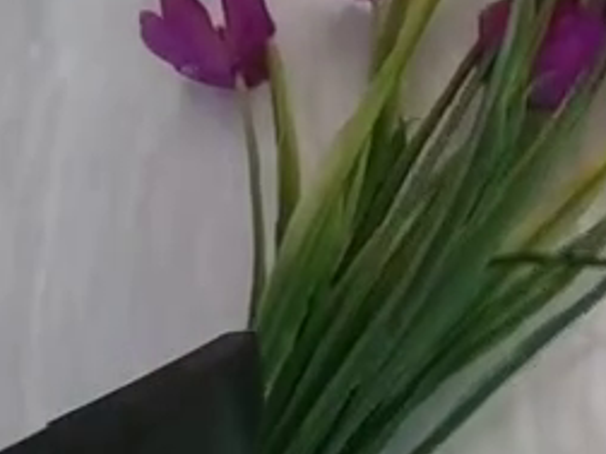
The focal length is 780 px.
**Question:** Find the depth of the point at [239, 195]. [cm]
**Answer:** 17.1 cm

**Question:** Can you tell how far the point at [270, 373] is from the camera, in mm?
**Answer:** 132 mm

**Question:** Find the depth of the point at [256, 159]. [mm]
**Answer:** 173 mm

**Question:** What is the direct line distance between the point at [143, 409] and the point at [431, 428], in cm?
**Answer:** 6.9 cm

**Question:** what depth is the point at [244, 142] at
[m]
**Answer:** 0.176 m

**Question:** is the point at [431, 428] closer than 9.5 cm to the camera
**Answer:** No

